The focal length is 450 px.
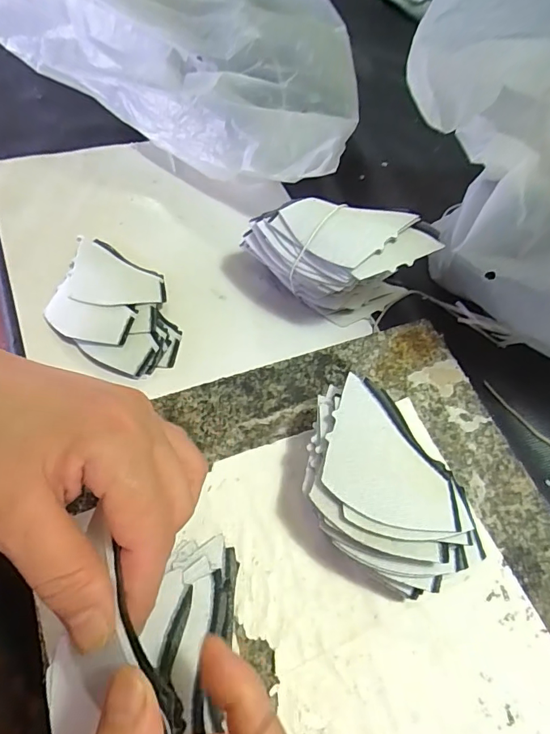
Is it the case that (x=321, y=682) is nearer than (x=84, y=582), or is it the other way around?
(x=84, y=582)

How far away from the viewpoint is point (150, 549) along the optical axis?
0.165 metres

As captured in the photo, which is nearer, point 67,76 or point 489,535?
point 489,535

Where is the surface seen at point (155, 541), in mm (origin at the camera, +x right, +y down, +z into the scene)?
(-44, 64, 166)

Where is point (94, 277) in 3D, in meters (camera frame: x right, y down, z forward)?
(-0.144, -0.072, 0.361)

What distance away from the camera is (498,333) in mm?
377

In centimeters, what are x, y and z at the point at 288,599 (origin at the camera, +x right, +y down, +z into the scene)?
(0.7, 12.8, 24.9)

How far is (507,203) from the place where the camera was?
0.299m

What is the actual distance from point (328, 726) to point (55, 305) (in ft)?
1.066

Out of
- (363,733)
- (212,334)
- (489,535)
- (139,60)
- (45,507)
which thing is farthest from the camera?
(139,60)

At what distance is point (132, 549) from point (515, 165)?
314 millimetres

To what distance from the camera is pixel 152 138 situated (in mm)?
430

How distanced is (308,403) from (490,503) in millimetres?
130

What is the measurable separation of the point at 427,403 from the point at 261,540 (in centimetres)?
14.6

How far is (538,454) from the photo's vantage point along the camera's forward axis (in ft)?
1.086

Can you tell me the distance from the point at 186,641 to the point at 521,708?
0.176 m

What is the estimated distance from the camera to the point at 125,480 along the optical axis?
163mm

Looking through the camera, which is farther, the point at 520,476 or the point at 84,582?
the point at 520,476

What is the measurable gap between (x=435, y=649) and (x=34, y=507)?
0.217 meters

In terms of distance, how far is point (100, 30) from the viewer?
1.445ft

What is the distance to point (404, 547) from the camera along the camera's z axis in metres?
0.225

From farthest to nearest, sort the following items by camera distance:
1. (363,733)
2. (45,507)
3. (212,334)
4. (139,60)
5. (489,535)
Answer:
1. (139,60)
2. (212,334)
3. (489,535)
4. (363,733)
5. (45,507)

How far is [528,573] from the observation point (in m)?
0.267
